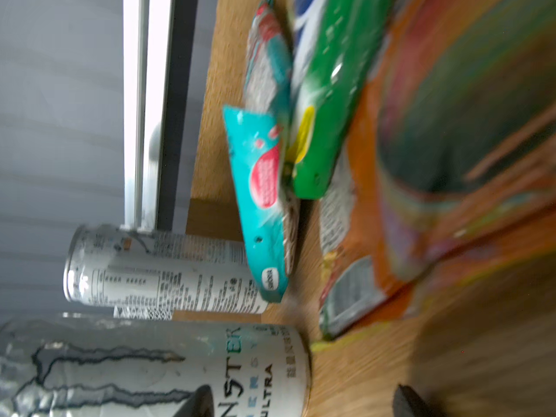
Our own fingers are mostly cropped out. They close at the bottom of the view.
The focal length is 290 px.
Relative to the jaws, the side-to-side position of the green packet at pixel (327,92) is 1.0 cm right.
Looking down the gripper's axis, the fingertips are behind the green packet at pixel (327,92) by 5.5 cm.
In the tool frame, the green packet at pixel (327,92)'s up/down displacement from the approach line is 8.2 cm up.
